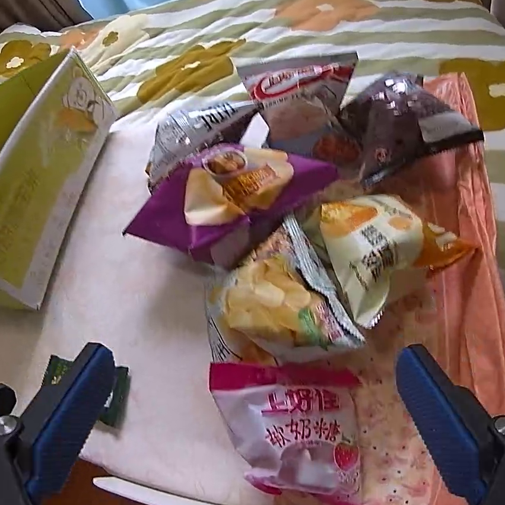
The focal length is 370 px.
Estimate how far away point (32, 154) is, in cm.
31.1
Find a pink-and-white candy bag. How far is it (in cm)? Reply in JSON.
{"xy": [292, 418], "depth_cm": 19.5}
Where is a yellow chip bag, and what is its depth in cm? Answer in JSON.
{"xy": [381, 249], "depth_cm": 20.8}
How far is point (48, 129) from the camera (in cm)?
33.1
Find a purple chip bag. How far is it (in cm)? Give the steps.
Pixel: (229, 196)
Edges: (192, 155), (263, 239)
Span in the image = √((263 − 192)² + (239 − 155)²) = 110 px
True span ≈ 8.1 cm
Depth = focal length × true span / span in the image = 370 × 8.1 / 110 = 27.2 cm
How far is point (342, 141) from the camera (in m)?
0.301
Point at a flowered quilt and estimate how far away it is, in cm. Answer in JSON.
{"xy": [173, 54], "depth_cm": 92.1}
